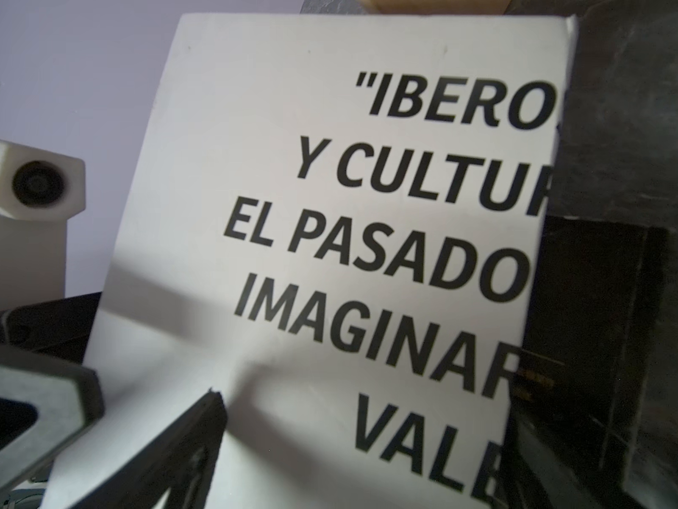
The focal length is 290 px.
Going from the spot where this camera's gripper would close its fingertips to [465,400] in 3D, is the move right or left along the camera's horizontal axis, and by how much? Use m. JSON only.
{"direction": "right", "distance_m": 0.032}

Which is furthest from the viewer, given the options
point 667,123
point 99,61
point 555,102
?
point 99,61

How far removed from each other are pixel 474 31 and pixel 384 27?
0.030m

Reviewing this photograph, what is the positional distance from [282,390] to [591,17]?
206mm

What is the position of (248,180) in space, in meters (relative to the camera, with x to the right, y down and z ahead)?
(-0.034, -0.027, 0.110)

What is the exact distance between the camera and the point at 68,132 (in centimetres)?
41.9

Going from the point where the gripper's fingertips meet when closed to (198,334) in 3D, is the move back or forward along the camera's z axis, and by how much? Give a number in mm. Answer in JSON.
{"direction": "forward", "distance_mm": 18}

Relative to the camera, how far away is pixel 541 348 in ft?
0.346

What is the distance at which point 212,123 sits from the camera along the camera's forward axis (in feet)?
0.385

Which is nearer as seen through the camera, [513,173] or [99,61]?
[513,173]

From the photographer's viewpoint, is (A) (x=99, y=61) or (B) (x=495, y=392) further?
(A) (x=99, y=61)

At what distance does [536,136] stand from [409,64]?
0.151 feet

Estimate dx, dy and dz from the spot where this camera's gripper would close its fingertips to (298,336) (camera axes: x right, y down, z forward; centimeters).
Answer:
(-1.8, -2.2, 0.3)

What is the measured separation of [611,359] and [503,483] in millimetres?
54

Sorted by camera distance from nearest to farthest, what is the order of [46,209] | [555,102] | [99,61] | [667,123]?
1. [555,102]
2. [667,123]
3. [46,209]
4. [99,61]

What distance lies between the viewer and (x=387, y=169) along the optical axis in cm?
9.3

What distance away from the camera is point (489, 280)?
0.082m

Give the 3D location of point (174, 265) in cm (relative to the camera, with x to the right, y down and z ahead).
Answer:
(-6.7, 0.4, 12.1)

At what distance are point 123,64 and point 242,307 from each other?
0.478 m

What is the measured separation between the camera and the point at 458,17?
0.089 metres

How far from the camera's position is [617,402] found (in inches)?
3.59

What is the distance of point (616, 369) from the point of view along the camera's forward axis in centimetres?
9.2

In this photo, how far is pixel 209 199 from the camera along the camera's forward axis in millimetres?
115

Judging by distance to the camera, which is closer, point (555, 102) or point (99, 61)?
point (555, 102)

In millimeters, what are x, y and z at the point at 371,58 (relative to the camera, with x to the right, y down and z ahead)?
(12, -64, 98)

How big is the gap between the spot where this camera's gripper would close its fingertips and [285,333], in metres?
0.032

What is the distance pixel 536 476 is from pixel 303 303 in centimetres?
7.7
